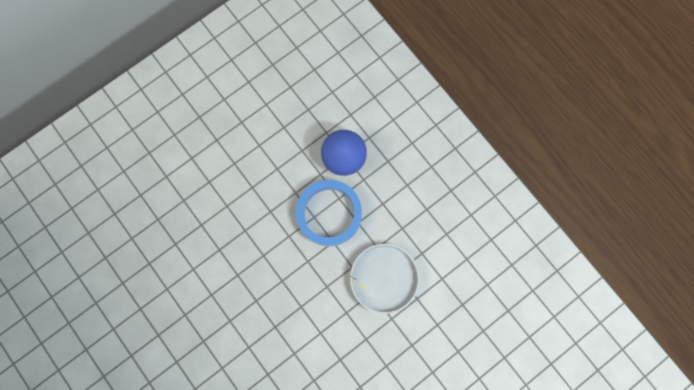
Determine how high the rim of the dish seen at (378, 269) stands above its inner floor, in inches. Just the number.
0.6
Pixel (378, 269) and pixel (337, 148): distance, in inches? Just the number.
7.5
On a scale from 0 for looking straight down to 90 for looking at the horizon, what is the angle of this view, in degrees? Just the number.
11
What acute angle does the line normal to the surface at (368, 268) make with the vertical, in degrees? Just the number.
0
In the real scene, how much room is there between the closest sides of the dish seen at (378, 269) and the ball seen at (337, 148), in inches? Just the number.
4.3
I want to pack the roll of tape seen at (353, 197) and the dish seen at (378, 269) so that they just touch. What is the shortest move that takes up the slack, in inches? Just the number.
1.1
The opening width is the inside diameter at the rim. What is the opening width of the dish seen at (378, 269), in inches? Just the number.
3.8
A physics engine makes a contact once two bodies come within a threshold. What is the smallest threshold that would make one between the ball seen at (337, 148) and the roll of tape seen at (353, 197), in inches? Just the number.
0.3
